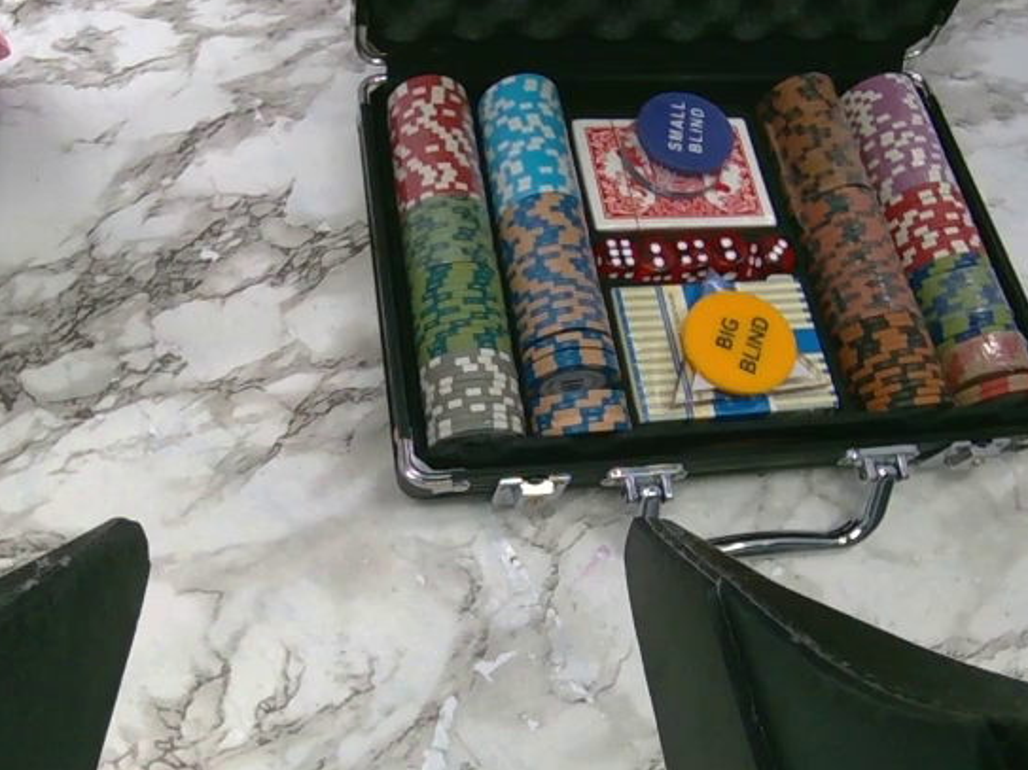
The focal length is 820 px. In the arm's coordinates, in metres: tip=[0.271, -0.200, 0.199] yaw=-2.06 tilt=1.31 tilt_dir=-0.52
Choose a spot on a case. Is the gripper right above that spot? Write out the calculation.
Case: at (631, 35)
Where the gripper would land: (360, 684)
Error right in the image ~ 0.124 m
Error up in the image ~ 0.302 m
Image right, in the arm's axes = (cos(yaw), sin(yaw)) = (cos(-2.06), sin(-2.06)) = (-0.470, -0.883)
Image up, in the arm's axes = (-sin(yaw), cos(yaw)) = (0.883, -0.470)
Move = error right * image right + error up * image up = 0.124 * (-0.470, -0.883) + 0.302 * (0.883, -0.470) = (0.208, -0.251) m
Target = tip + move = (0.271, -0.200) + (0.208, -0.251) = (0.479, -0.451) m
Length of the move = sqrt(0.208**2 + (-0.251)**2) = 0.326 m
Lined up (within 0.02 m)? 0.326 >= 0.02, so no
